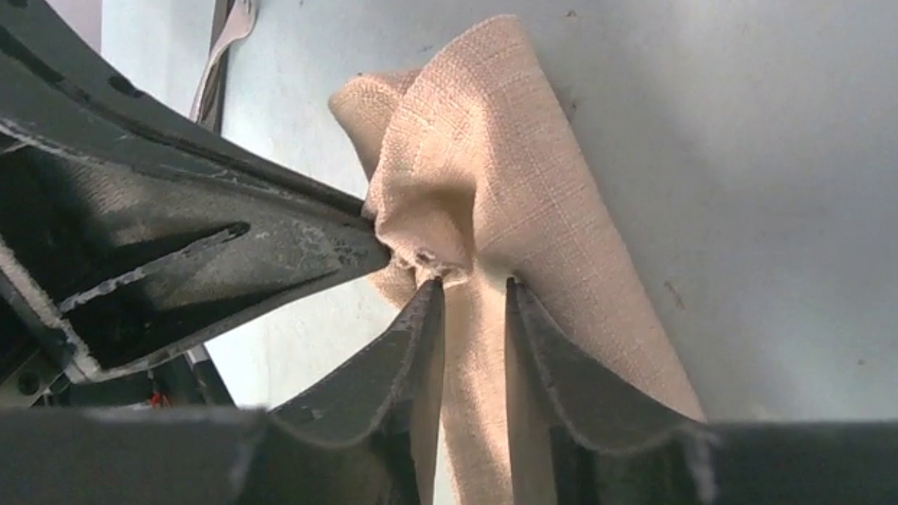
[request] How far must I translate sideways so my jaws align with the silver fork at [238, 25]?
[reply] About 118 millimeters left, I think.
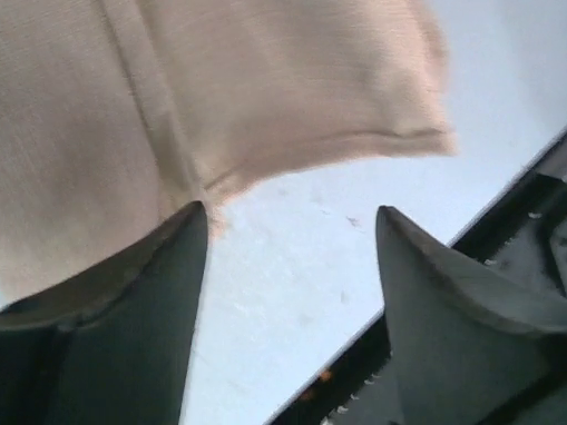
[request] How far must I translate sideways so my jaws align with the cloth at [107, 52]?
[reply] About 60 millimeters left, I think.
